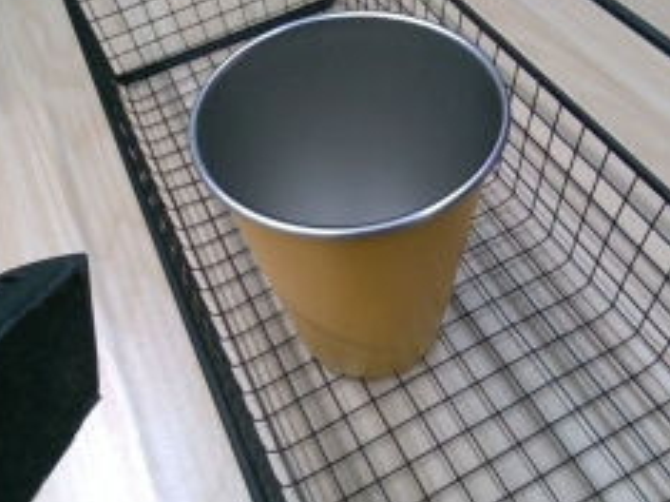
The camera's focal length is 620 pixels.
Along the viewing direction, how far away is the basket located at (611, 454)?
It's about 0.219 metres away.
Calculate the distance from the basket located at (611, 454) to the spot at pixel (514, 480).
0.035 metres
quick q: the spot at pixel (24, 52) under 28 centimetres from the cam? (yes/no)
No.
